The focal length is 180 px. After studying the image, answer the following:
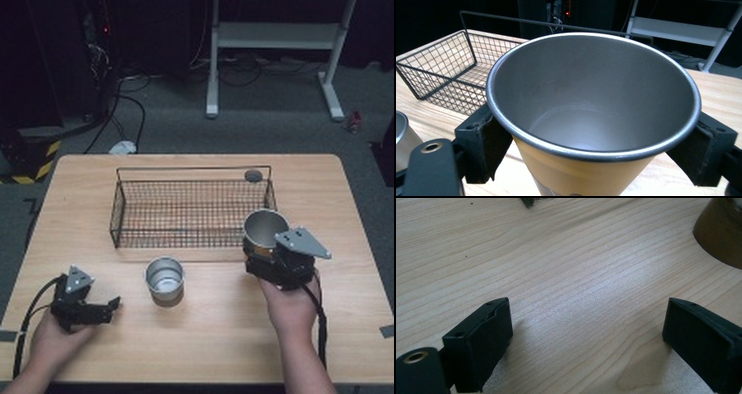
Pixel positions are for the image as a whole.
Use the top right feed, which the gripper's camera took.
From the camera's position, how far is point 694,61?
176.2 cm

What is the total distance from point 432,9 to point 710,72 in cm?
220.2

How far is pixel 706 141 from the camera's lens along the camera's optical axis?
6.4 centimetres

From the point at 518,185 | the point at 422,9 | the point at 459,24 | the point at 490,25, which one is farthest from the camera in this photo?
the point at 490,25

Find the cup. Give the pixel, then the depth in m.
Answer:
(592, 94), 0.120 m

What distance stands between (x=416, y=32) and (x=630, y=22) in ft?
5.18

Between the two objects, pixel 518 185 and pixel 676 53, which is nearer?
pixel 518 185

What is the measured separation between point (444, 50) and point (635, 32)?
5.230ft

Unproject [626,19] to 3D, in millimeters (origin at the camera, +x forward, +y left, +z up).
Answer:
(1802, -590, 794)

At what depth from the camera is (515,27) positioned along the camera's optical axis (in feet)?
4.89

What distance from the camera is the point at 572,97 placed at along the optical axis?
0.399 ft

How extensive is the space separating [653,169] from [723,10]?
1.96 m

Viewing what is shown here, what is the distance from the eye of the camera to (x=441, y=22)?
1113mm

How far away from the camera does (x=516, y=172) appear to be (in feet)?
0.72

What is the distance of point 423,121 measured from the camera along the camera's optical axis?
0.28m

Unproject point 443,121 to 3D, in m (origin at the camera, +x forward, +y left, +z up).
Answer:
(0.282, 0.200, -0.037)

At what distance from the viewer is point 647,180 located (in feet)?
0.71

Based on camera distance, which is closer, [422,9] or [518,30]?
[422,9]
